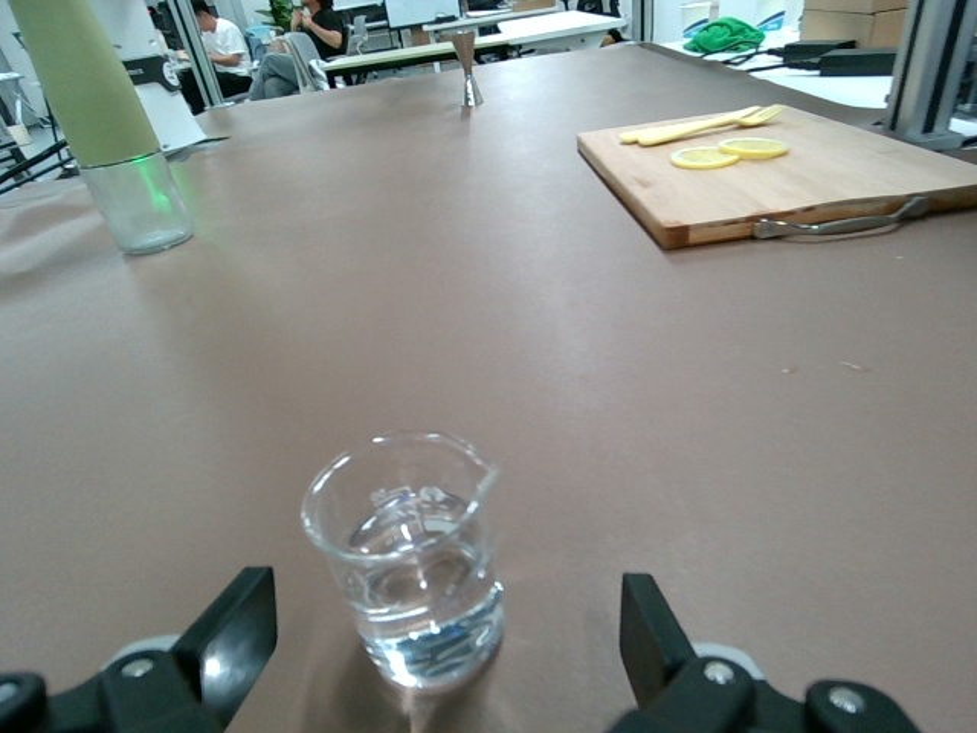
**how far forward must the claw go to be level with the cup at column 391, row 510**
Approximately 44 mm.

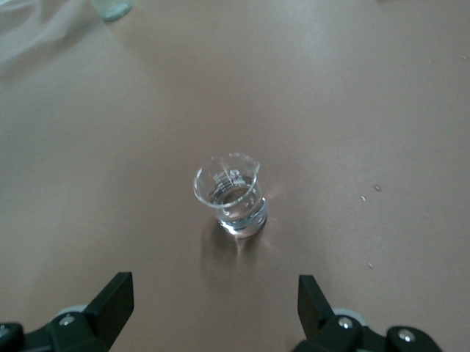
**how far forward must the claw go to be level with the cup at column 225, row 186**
Approximately 79 mm.

